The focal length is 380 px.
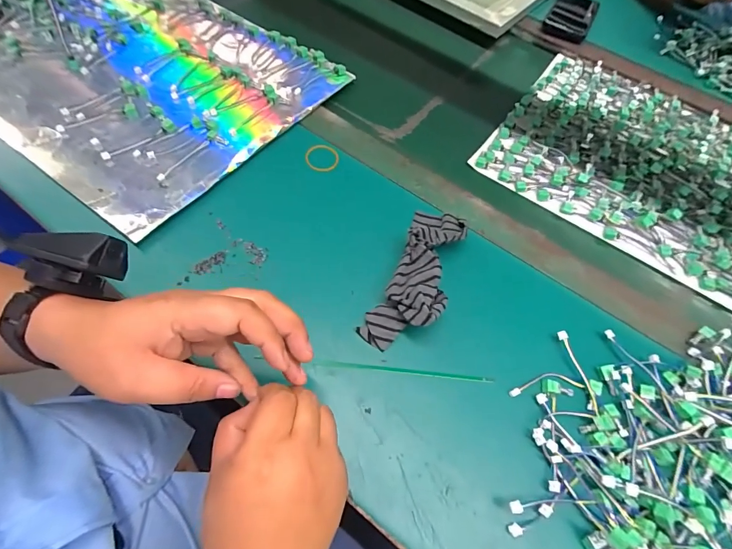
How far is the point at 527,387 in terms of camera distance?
355 millimetres

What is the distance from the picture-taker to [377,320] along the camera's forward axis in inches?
14.59

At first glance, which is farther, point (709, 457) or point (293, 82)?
point (293, 82)

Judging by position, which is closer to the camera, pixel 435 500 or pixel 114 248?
pixel 114 248

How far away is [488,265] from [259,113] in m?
0.356

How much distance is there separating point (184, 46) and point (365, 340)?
0.531 metres

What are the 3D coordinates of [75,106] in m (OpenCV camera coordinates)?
(-0.383, -0.222, 0.498)

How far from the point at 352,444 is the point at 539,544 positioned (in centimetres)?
16.6

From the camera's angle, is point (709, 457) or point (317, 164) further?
point (317, 164)

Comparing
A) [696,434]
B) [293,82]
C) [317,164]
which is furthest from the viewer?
[293,82]

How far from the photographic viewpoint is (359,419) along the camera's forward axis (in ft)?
1.100

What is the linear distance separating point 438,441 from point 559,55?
26.42 inches

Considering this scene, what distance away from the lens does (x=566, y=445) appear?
32.4cm

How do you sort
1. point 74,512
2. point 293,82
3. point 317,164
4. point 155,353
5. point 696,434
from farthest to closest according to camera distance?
point 293,82 → point 317,164 → point 696,434 → point 74,512 → point 155,353

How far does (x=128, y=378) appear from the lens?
20.8 centimetres

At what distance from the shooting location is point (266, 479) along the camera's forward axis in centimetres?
20.3

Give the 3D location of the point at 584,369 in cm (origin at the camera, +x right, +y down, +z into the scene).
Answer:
(21.4, 9.3, 37.1)

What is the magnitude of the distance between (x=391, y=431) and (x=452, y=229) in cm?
22.1

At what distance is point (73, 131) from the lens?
0.474 m

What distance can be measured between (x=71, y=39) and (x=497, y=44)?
2.229 ft

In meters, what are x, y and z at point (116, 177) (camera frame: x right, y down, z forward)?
(-0.290, -0.112, 0.440)

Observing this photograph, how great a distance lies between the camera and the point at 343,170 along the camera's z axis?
1.583 ft

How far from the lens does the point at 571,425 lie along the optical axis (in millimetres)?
345
